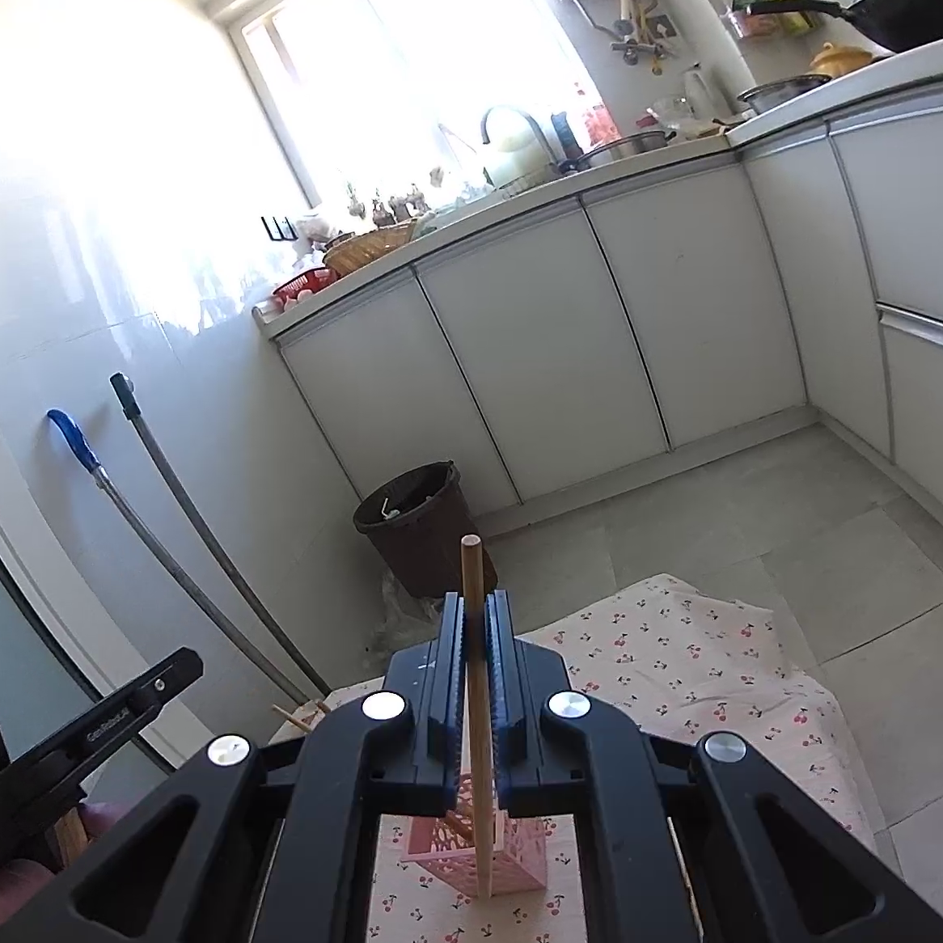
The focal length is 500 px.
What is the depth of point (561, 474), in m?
1.230
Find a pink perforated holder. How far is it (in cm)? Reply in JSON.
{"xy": [519, 865], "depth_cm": 27.2}
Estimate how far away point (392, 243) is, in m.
1.121
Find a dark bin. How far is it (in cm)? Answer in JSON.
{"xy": [416, 540], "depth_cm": 101.2}
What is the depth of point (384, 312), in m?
1.085
